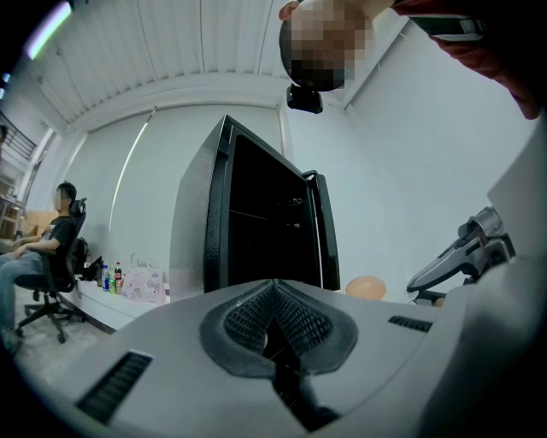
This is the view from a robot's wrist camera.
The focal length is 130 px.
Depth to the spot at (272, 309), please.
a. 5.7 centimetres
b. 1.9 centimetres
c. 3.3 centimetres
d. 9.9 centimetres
d
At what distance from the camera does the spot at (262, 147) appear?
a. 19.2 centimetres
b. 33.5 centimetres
b
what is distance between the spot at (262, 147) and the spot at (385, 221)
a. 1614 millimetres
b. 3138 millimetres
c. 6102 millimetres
a
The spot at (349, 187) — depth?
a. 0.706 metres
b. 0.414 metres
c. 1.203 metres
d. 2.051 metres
c
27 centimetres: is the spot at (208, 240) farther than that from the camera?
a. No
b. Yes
a
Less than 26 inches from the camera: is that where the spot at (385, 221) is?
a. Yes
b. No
b
